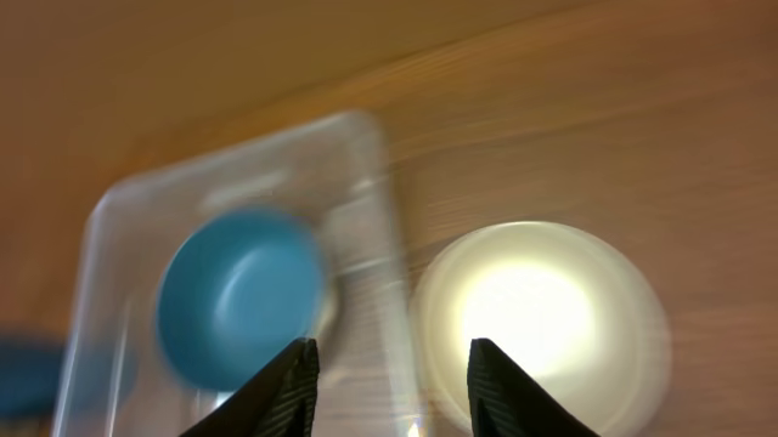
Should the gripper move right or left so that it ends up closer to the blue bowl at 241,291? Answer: left
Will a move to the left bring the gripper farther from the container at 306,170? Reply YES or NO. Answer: NO
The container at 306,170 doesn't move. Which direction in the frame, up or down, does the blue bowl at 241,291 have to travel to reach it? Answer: up
